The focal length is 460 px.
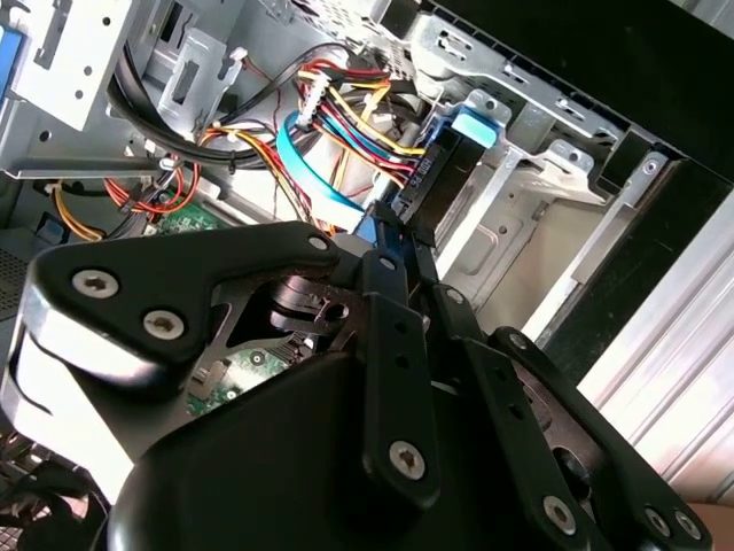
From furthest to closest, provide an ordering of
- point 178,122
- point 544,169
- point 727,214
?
point 727,214
point 178,122
point 544,169

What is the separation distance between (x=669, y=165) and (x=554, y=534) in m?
0.143

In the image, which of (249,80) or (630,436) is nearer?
(249,80)

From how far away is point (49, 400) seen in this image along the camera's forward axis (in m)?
0.071

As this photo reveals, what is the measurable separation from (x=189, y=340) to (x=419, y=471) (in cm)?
3.9

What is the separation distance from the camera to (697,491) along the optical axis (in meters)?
0.356

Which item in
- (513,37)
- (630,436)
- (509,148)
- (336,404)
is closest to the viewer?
(336,404)

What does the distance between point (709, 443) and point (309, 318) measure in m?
0.387

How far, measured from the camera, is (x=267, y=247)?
101mm

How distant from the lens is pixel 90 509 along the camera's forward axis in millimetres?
337

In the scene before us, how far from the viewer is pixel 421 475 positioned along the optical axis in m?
0.063

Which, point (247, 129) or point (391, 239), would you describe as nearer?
point (391, 239)

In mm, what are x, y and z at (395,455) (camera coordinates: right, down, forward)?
(4, 26, 64)

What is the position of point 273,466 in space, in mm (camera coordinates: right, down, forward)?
(-13, 27, 62)

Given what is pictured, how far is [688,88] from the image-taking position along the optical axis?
0.479ft

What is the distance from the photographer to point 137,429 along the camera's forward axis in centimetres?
6.5

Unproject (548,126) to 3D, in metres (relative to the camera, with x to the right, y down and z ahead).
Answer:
(0.071, -0.056, 0.174)

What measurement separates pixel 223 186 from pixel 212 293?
28.4 centimetres

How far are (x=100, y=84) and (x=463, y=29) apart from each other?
14.3 centimetres

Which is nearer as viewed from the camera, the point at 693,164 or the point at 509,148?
the point at 693,164

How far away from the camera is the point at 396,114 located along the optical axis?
0.869 ft

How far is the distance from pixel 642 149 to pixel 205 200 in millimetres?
292

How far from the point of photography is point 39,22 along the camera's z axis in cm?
17.7
